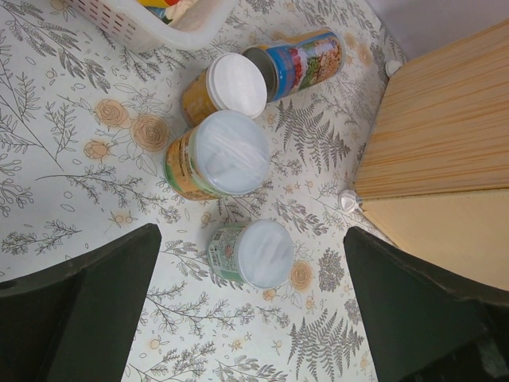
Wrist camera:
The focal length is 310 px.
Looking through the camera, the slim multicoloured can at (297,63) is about 356 mm away.
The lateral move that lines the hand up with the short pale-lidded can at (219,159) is 27 mm to the left.
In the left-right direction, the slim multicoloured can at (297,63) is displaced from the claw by 52 mm to the right.
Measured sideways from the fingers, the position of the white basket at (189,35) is 46 mm to the left.
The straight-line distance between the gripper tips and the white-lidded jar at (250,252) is 146 mm.
